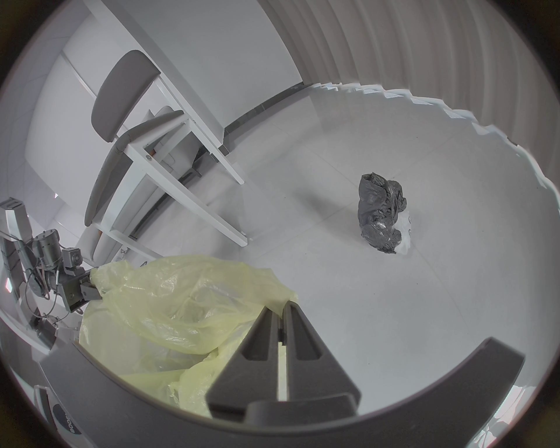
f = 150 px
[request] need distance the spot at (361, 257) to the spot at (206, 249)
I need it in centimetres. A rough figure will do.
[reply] roughly 58 cm
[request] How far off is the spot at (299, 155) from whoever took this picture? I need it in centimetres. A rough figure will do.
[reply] The spot at (299, 155) sits about 65 cm away.
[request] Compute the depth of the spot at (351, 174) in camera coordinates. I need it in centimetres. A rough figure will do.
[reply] About 45 cm from the camera.
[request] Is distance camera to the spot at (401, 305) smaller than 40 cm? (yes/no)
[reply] Yes.
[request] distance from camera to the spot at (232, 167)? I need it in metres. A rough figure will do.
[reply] Maybe 0.67 m.
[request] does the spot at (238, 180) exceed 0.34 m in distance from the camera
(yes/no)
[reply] Yes.
